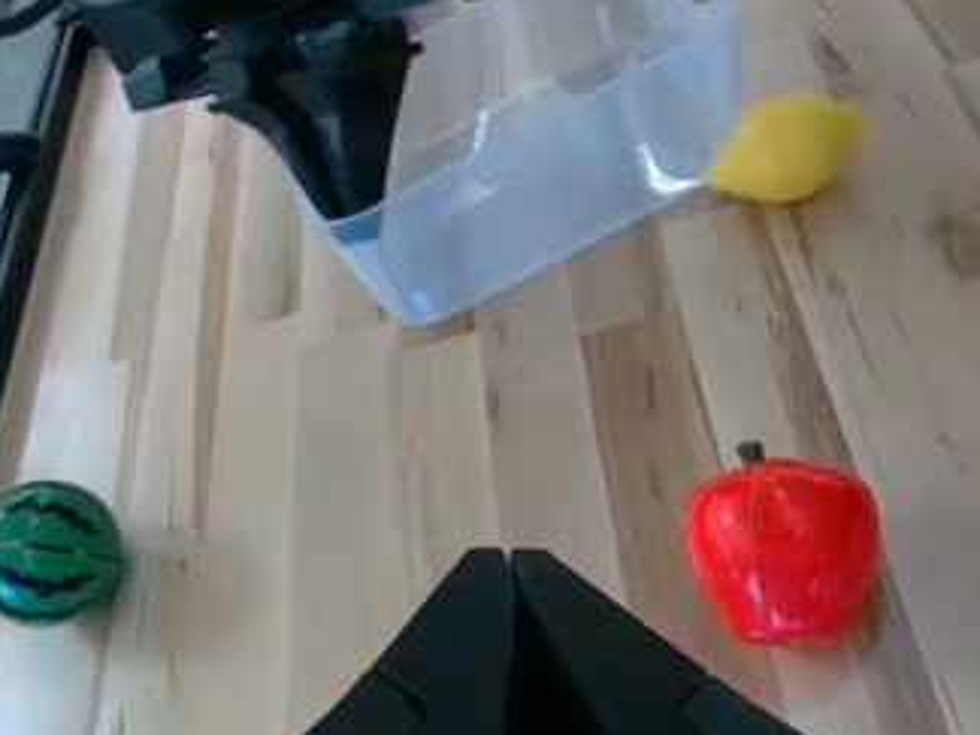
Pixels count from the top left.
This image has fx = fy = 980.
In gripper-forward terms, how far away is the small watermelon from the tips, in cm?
Around 26.4 centimetres forward.
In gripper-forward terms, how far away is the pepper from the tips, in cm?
Around 17.4 centimetres forward.
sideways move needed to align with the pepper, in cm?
Should be 9.4 centimetres to the right.
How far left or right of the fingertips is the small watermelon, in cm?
It's 17.0 centimetres to the left.
